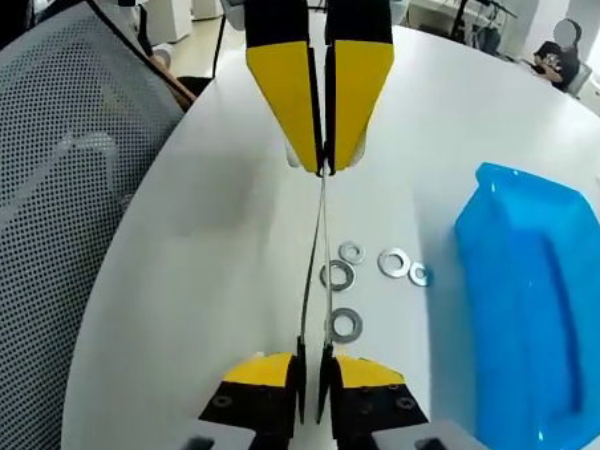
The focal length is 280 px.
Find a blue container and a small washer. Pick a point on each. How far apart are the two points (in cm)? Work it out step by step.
Blue container: pixel (546, 323), depth: about 13.8 cm
Small washer: pixel (348, 313), depth: about 14.1 cm
Offset in the image plane: about 14.4 cm
Depth offset = 14.1 - 13.8 = 0.3 cm
Total distance = sqrt(offset in the image plane^2 + depth offset^2) = sqrt(14.4^2 + 0.3^2) = 14.4 cm
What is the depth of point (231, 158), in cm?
20.2
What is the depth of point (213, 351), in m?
0.124
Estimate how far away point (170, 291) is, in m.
0.139
